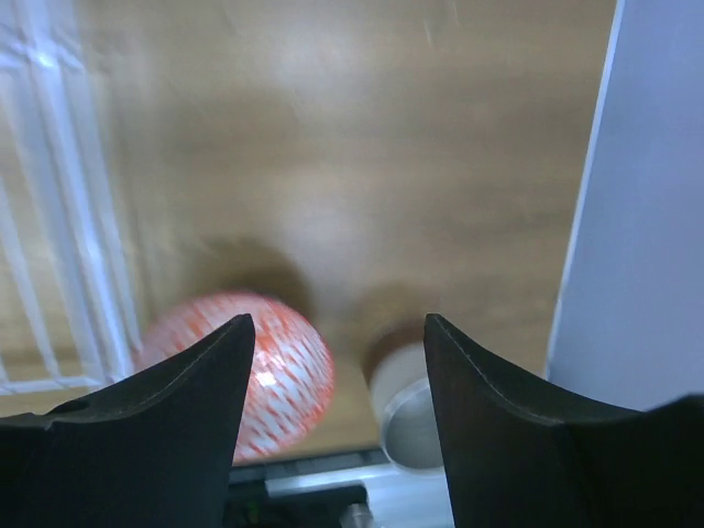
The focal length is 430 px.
depth from camera for pixel (659, 274)
Use mm. Return JSON.

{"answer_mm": 295}

Next, the distance between pixel (549, 64) and pixel (333, 42). Use mm. Return JSON.

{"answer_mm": 143}

If I drew a straight line from pixel (62, 29) to pixel (272, 304), how long would it be? Use mm. Return JSON.

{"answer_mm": 184}

Which object, pixel (62, 29) or pixel (98, 234), has more distance to the camera? Return JSON.

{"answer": "pixel (98, 234)"}

I'd like the distance from the camera to pixel (333, 42). Use mm. Return JSON.

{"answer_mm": 253}

Distance from camera to pixel (142, 301): does it exceed 200mm? Return JSON.

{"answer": true}

distance from camera to pixel (549, 64)? Use mm. Return JSON.

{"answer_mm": 281}

Estimate how far from the lens pixel (272, 304) is. Use mm. Return JSON.

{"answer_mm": 254}

